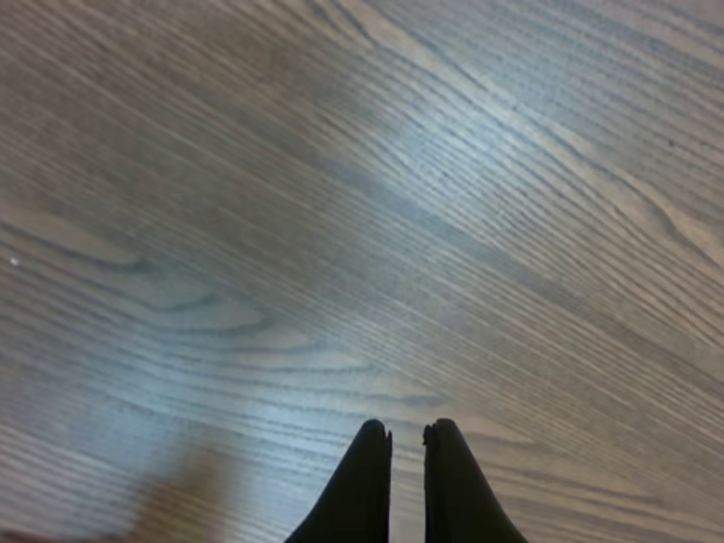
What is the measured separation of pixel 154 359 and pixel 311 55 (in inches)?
6.97

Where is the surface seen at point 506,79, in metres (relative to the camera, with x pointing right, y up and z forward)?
(0.072, 0.096, 0.240)

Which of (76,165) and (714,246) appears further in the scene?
(714,246)

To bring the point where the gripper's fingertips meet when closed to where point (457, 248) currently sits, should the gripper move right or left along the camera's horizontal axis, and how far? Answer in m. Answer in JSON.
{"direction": "right", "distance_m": 0.045}

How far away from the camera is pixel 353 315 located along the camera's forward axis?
10.62 inches

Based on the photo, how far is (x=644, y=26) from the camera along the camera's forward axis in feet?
0.774

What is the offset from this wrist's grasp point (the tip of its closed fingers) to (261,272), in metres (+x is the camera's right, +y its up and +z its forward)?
(-0.058, 0.034, 0.166)

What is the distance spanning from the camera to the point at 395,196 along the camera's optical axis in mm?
253

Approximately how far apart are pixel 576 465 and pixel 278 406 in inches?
7.63

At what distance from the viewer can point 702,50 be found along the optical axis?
24.0cm

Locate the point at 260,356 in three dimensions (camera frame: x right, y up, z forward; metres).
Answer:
(-0.055, -0.047, 0.274)

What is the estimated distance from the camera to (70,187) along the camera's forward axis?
0.245 meters

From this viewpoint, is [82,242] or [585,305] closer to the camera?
[82,242]

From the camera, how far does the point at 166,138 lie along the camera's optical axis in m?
0.241

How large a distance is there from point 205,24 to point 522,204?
0.177 meters

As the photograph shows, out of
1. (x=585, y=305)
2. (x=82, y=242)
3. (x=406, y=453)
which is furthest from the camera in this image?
(x=406, y=453)

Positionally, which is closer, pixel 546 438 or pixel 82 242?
pixel 82 242

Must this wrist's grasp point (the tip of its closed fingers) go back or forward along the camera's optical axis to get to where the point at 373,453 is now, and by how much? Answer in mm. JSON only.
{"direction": "back", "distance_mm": 17}

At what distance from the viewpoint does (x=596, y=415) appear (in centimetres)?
29.6

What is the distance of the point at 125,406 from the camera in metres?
0.278

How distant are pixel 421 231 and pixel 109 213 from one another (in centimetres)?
15.5

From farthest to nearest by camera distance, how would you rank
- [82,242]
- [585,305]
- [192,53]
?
[585,305]
[82,242]
[192,53]

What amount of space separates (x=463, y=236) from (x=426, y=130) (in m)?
0.059

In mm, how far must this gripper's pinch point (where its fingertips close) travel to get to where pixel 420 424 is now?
206

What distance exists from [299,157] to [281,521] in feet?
0.716

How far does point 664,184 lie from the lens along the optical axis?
0.848 ft

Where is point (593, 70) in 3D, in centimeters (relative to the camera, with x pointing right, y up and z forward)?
(11.8, 10.3, 24.1)
